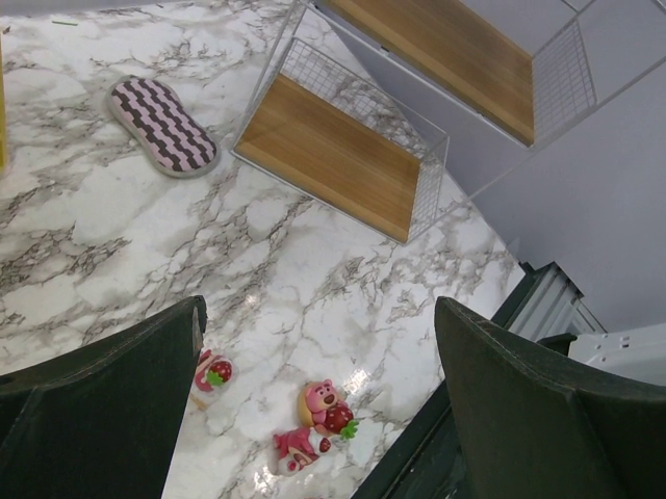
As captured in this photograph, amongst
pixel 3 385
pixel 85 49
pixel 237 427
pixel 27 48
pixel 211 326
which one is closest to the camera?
pixel 3 385

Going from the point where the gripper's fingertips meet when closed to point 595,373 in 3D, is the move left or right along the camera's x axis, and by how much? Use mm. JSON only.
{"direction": "right", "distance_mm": 57}

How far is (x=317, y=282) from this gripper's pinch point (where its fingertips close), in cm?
39.9

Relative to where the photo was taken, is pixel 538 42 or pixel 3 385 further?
pixel 538 42

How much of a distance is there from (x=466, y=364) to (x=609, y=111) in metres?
0.705

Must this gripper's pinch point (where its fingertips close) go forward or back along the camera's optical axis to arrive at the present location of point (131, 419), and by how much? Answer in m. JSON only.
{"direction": "back", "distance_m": 0.053}

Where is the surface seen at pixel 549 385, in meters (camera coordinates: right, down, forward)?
(0.037, 0.023, 0.070)

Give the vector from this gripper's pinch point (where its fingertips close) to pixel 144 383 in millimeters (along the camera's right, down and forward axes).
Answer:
(-42, 14, -46)

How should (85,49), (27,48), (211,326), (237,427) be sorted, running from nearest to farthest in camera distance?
(237,427)
(211,326)
(27,48)
(85,49)

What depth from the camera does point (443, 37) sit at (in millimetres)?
457

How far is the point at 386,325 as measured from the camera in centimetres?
57.0

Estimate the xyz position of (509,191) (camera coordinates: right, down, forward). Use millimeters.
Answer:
(341, -123, 797)

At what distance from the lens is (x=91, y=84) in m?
0.511

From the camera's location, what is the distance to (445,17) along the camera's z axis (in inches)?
19.00

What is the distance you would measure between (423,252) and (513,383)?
590 millimetres

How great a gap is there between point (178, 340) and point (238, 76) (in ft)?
1.977

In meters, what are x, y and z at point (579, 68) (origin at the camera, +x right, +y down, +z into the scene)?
(0.271, -0.208, 0.449)

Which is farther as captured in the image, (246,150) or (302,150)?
(302,150)

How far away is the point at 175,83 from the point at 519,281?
663 mm

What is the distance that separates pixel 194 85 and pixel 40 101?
0.634 feet

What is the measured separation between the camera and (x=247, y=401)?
1.451ft

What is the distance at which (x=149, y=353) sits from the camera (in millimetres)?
106

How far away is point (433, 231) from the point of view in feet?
2.285

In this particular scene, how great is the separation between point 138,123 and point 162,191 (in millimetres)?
92

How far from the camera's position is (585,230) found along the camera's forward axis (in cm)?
74.5

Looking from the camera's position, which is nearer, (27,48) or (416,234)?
(27,48)

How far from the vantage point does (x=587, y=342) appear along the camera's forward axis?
0.484 meters
